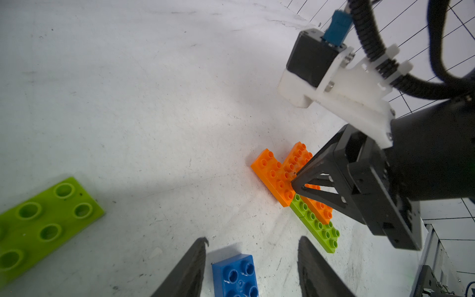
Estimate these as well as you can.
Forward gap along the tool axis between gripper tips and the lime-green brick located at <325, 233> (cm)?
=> 8.0 cm.
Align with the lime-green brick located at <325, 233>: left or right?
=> Right.
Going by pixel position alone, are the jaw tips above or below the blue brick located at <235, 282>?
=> Above.
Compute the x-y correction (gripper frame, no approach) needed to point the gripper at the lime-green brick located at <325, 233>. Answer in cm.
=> Right by 10.4 cm, down by 9.6 cm.
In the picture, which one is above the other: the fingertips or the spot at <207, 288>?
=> The fingertips.
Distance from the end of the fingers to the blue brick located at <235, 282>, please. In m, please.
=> 0.059 m.
